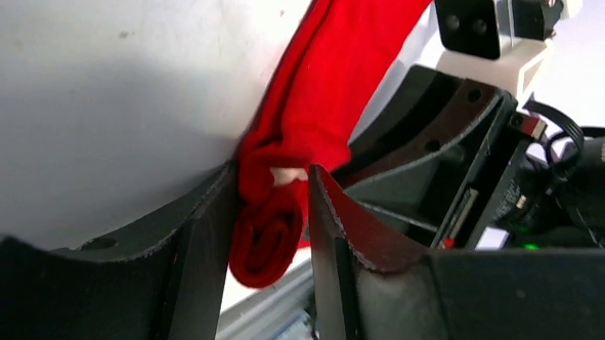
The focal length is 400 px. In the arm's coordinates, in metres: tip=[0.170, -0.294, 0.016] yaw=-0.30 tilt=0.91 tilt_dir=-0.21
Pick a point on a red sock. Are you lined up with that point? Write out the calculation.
Red sock: at (369, 29)
Going straight down, the gripper lands at: (263, 167)
Error right in the image ≈ 0.066 m
Error up in the image ≈ 0.027 m
Image right, in the arm's axes = (cos(yaw), sin(yaw)) = (cos(-0.30), sin(-0.30)) = (0.955, -0.296)
Image up, in the arm's axes = (-sin(yaw), cos(yaw)) = (0.296, 0.955)
Move = error right × image right + error up × image up = 0.066 × (0.955, -0.296) + 0.027 × (0.296, 0.955) = (0.071, 0.006) m
New position = tip + move = (0.170, -0.294) + (0.071, 0.006) = (0.241, -0.288) m
Distance to move = √(0.071² + 0.006²) = 0.071 m
Lined up (within 0.02 m)? 0.071 ≥ 0.02, so no
